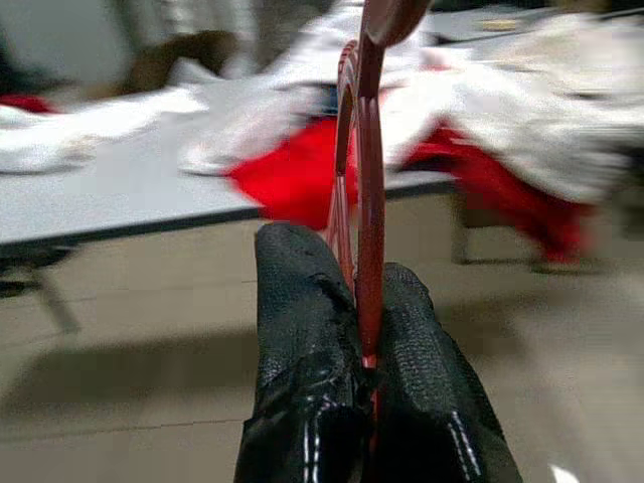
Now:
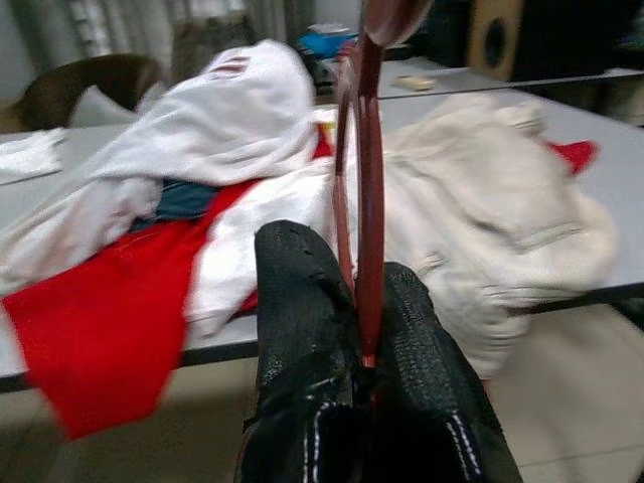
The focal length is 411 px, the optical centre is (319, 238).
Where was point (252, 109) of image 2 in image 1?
hidden
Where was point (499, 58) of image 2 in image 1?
out of view
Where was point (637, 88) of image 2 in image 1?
out of view
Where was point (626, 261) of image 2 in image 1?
out of view
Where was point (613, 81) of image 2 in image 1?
out of view
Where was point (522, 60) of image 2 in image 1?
out of view
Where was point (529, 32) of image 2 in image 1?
out of view
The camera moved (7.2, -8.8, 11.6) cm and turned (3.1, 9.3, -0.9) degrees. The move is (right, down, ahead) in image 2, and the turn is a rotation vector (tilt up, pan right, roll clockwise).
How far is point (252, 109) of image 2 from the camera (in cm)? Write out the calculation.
Same point in image 1: hidden, so can't triangulate
Depth by eye ≈ 38.9 cm
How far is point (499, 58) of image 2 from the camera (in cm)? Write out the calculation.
Same point in image 1: out of view, so can't triangulate
Depth by eye ≈ 98.6 cm
